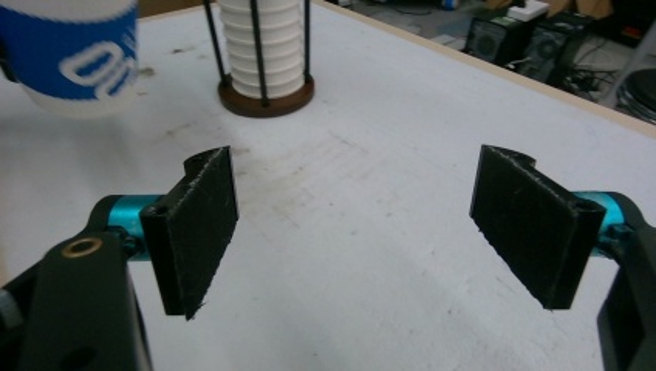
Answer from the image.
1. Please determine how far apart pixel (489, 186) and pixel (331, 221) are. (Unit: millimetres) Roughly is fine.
~156 millimeters
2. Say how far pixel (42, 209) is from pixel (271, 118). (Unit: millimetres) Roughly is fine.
~203 millimeters
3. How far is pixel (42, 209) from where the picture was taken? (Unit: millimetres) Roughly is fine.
~252 millimeters
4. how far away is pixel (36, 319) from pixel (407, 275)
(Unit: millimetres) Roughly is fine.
~197 millimeters
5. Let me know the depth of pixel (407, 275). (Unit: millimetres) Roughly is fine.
~217 millimeters
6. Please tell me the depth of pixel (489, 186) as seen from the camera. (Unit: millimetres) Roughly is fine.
~102 millimeters
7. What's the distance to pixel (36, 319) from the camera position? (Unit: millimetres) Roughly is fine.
~50 millimeters
